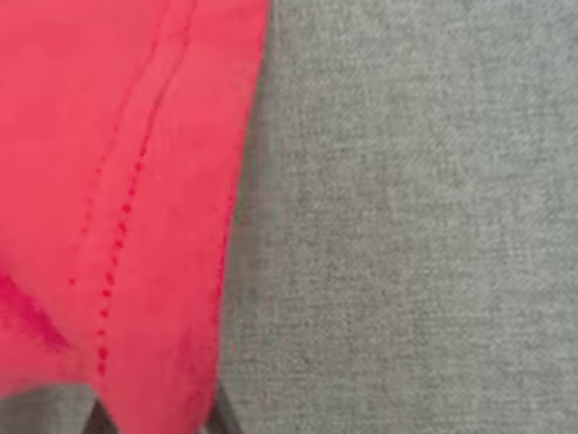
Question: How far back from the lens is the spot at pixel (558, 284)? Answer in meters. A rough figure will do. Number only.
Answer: 0.12

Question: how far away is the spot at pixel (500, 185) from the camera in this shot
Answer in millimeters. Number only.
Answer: 128

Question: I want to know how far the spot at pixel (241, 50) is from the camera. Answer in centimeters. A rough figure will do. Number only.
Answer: 13

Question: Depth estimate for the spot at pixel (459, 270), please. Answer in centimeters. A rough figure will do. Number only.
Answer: 12

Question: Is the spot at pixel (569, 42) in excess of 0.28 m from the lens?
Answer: nope

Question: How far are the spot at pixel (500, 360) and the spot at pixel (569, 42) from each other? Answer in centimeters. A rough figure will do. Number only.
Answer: 6

